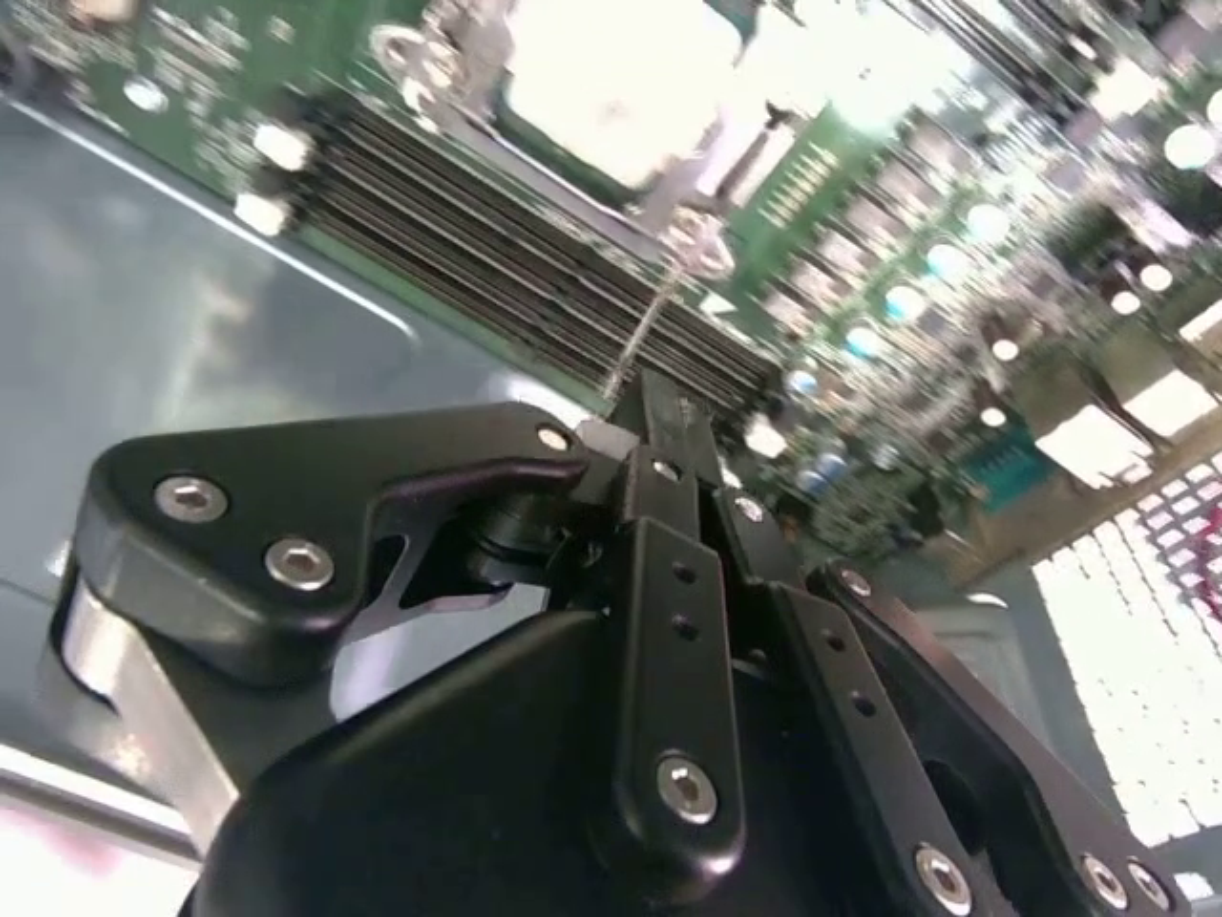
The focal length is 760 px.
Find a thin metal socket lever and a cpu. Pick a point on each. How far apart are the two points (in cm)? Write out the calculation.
Thin metal socket lever: at (636, 337), depth ≈ 22.1 cm
Cpu: at (608, 79), depth ≈ 17.1 cm
Difference across the image ≈ 5.2 cm
Depth difference = 22.1 - 17.1 = 5.0 cm
Total distance = √(difference across the image² + depth difference²) = √(5.2² + 5.0²) = 7.2 cm
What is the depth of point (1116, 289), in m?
0.185
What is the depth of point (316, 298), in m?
0.211
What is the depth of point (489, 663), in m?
0.077
